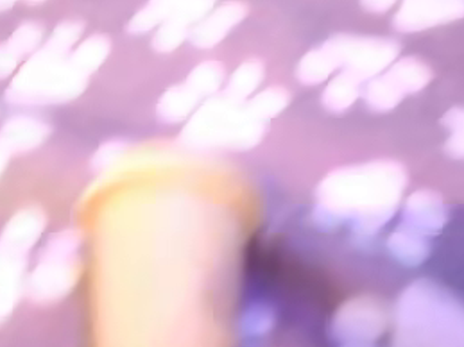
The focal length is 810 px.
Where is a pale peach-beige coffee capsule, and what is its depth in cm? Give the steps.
Position in the image: (171, 217)
Endpoints: (86, 270), (239, 298)
Apparent size = √((239 − 86)² + (298 − 270)²) = 156 px
Physical size ≈ 3.1 cm
Depth = focal length × physical size ÷ apparent size = 810 × 3.1 ÷ 156 = 16.1 cm
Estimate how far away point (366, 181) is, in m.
0.198
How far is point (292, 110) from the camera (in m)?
0.215
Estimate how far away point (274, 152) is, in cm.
20.4
